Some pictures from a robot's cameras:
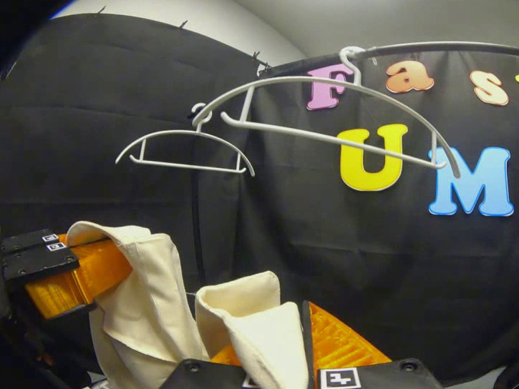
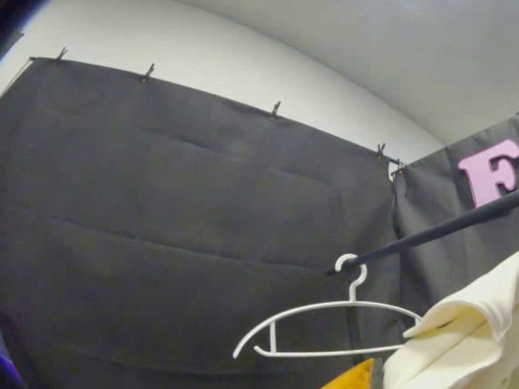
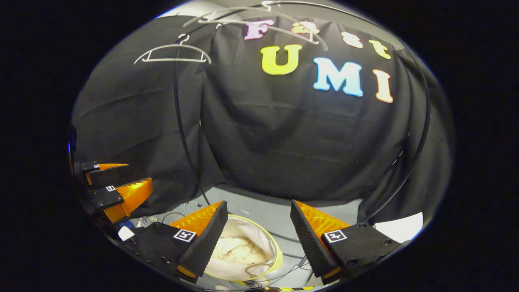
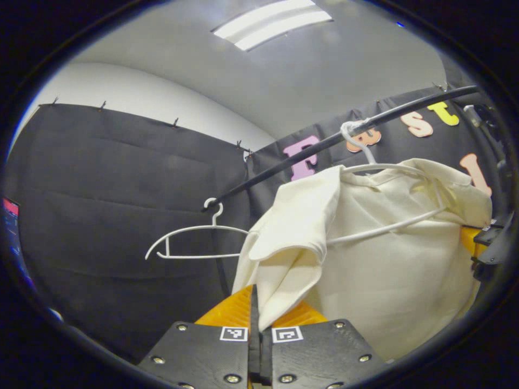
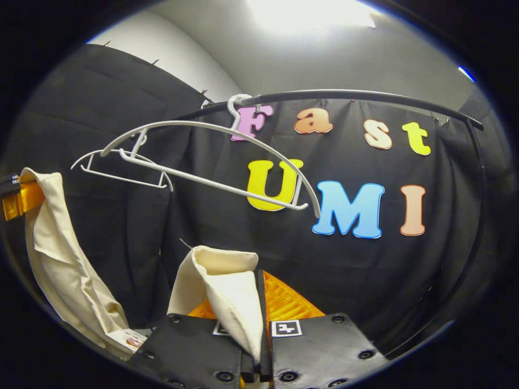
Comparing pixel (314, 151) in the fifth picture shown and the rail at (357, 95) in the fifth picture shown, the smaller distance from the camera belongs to the rail at (357, 95) in the fifth picture shown.
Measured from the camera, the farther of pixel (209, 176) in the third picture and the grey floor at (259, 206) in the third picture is pixel (209, 176) in the third picture.
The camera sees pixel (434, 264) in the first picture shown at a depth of 24.4 inches.
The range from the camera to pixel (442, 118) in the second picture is 88.7 inches.
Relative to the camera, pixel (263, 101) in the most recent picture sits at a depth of 9.7 inches.
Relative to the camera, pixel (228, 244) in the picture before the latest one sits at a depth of 37.6 inches.
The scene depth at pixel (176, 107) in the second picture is 43.1 inches.
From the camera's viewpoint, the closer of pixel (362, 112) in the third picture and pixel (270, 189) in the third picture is pixel (362, 112) in the third picture.
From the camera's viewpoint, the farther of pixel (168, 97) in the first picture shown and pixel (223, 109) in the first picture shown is pixel (223, 109) in the first picture shown.
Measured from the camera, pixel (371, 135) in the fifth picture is 31.2 inches away.
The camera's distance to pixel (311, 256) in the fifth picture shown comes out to 29.5 inches.
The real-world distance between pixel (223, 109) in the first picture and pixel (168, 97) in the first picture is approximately 13.2 inches.
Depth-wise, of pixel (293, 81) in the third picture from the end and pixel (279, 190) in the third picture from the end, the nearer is pixel (293, 81) in the third picture from the end.
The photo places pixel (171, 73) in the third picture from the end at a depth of 23.5 inches.
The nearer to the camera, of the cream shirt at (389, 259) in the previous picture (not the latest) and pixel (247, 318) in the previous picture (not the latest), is pixel (247, 318) in the previous picture (not the latest).
